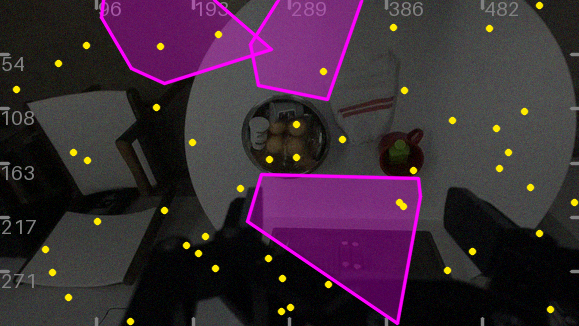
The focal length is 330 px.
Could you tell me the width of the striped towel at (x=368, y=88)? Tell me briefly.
roughly 15.4 cm

